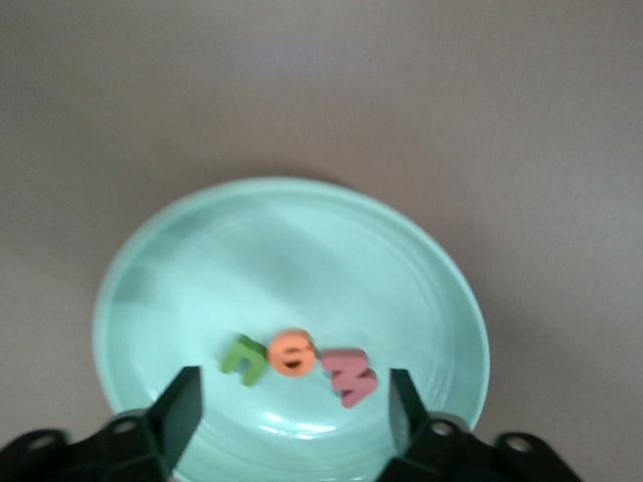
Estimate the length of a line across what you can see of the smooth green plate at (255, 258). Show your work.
True size ≈ 19.6 cm
Opposite edges: (94, 329), (484, 329)
Size in pixels = 484 − 94 = 390 px
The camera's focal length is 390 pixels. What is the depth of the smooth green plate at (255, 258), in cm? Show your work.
Distance from the camera = focal length × true size ÷ size in pixels = 390 × 19.6 ÷ 390 = 19.6 cm
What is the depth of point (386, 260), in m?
0.190
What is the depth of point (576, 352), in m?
0.209
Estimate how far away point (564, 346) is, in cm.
20.8
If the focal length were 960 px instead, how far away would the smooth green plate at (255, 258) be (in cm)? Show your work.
Distance from the camera = focal length × true size ÷ size in pixels = 960 × 19.6 ÷ 390 = 48.2 cm
